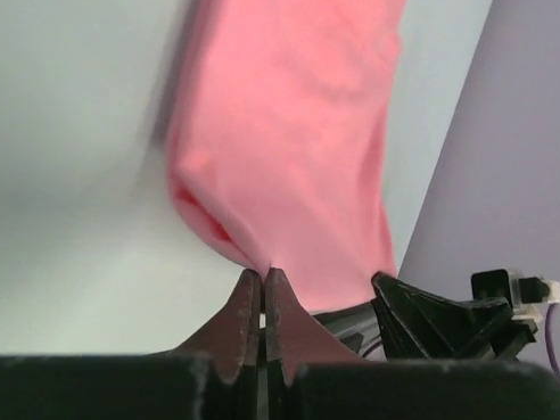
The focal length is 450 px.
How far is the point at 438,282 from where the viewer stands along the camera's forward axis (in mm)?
757

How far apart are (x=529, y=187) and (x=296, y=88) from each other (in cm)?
60.4

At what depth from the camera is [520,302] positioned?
38.7cm

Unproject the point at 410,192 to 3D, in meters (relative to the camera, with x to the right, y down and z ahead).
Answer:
(0.175, -0.024, 0.606)

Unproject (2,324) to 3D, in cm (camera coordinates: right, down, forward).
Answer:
(-8.7, 3.6, 13.4)

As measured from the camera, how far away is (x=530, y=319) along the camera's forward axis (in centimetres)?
37.2

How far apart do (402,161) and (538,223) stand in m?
0.34

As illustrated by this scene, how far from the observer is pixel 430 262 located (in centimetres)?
76.5

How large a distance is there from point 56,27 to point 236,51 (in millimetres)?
90

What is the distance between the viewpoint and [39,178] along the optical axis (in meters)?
0.13

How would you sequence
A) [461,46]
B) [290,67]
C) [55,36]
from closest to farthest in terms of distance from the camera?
[55,36]
[290,67]
[461,46]

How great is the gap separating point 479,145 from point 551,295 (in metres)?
0.42

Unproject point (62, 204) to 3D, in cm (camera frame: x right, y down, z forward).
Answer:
(-7.0, -0.2, 14.0)

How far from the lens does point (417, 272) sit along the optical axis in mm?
774

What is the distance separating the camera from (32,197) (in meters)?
0.13

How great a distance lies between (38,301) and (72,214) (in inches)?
1.21

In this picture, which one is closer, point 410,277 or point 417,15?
point 417,15

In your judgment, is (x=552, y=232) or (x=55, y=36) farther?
(x=552, y=232)

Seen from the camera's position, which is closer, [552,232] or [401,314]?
[401,314]

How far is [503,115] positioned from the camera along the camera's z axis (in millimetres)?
739

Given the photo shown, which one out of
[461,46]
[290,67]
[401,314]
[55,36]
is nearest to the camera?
[55,36]

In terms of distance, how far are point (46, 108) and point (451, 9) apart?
49.4cm

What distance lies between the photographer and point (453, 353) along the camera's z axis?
32.3 cm
